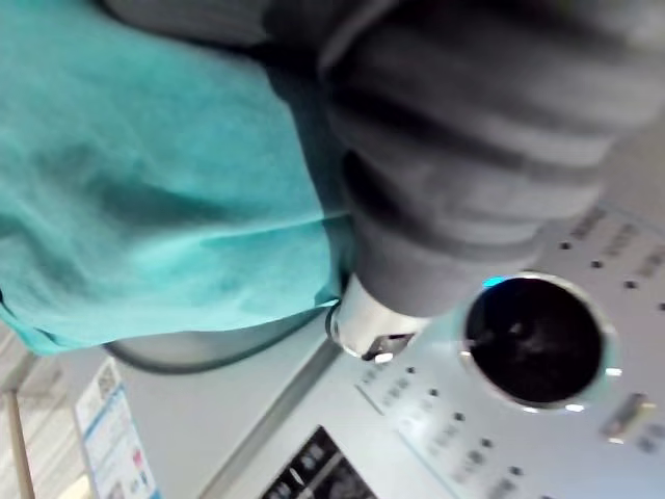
**Question:** Compare the depth of point column 315, row 444 and the teal cloth located at column 134, row 186; which is closer to the camera?
**Answer:** the teal cloth located at column 134, row 186

**Question:** I'm wondering how far point column 403, row 299 is from the teal cloth located at column 134, row 186.
**Answer:** That's roughly 0.07 m.

**Question:** depth from camera for point column 294, row 255
**Answer:** 0.09 m.

